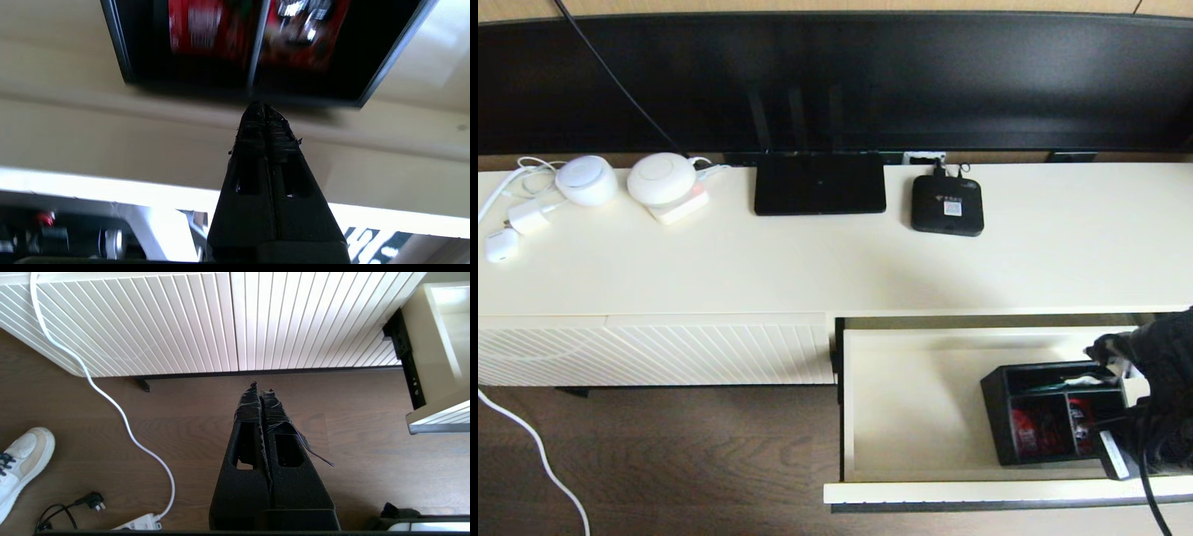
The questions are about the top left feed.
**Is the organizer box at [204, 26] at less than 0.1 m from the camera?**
No

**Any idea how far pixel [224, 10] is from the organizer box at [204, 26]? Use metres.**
Roughly 0.019 m

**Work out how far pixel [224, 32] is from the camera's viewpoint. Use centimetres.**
Roughly 19.6 cm

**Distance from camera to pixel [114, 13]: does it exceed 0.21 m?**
No

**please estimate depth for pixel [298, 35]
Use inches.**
Roughly 7.8 in

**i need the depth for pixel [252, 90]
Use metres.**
Roughly 0.185 m

